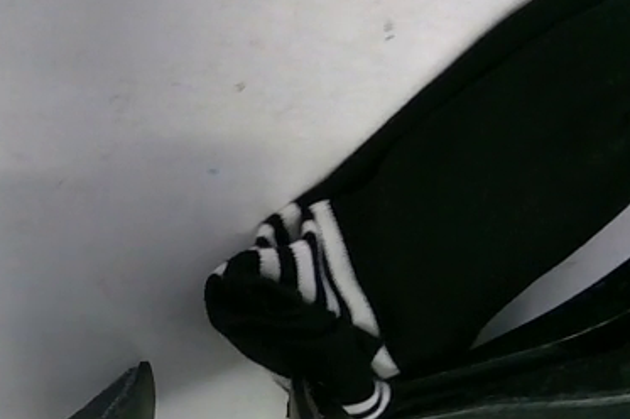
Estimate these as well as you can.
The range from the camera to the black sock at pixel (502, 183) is 170 mm.
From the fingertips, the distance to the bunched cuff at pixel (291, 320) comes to 22 mm.
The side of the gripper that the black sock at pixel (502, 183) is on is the right.
